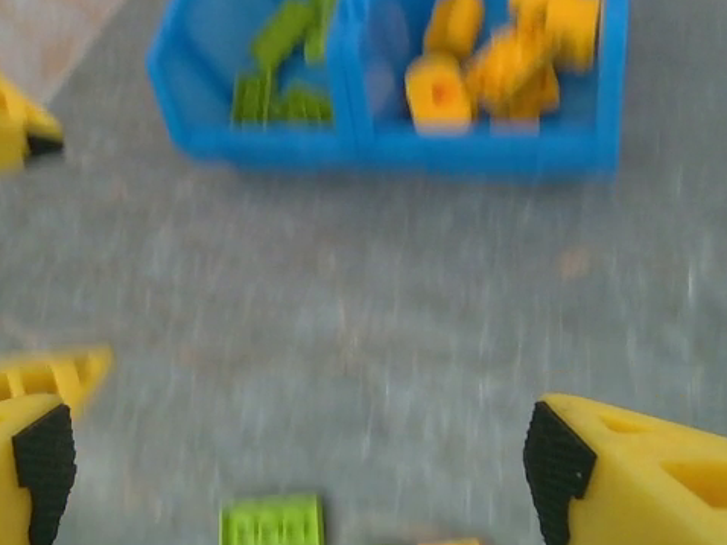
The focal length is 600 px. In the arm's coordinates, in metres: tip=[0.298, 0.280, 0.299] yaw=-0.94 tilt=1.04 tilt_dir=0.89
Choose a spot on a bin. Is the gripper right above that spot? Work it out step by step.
Bin: at (481, 149)
Spot straight below the gripper: (505, 509)
Offset right in the image ≈ 0.023 m (as if seen from straight overhead; perspective puts the point's pixel left of the landing spot)
Offset up in the image ≈ 0.190 m
Image right, in the arm's axes = (cos(yaw), sin(yaw)) = (cos(-0.94), sin(-0.94)) = (0.590, -0.808)
Image up, in the arm's axes = (-sin(yaw), cos(yaw)) = (0.808, 0.590)
Move = offset right × image right + offset up × image up = 0.023 × (0.590, -0.808) + 0.190 × (0.808, 0.590) = (0.167, 0.094) m
Target = tip + move = (0.298, 0.280) + (0.167, 0.094) = (0.465, 0.374) m
Distance to move = √(0.167² + 0.094²) = 0.192 m
Lined up (within 0.02 m)? 0.192 ≥ 0.02, so no
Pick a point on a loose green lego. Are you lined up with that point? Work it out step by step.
Loose green lego: at (273, 525)
Spot straight below the gripper: (505, 509)
Offset right in the image ≈ -0.132 m
Offset up in the image ≈ -0.006 m
Image right, in the arm's axes = (cos(yaw), sin(yaw)) = (cos(-0.94), sin(-0.94)) = (0.590, -0.808)
Image up, in the arm's axes = (-sin(yaw), cos(yaw)) = (0.808, 0.590)
Move = offset right × image right + offset up × image up = -0.132 × (0.590, -0.808) + (-0.006) × (0.808, 0.590) = (-0.083, 0.103) m
Target = tip + move = (0.298, 0.280) + (-0.083, 0.103) = (0.215, 0.383) m
Distance to move = √((-0.083)² + 0.103²) = 0.132 m
Lined up (within 0.02 m)? 0.132 ≥ 0.02, so no
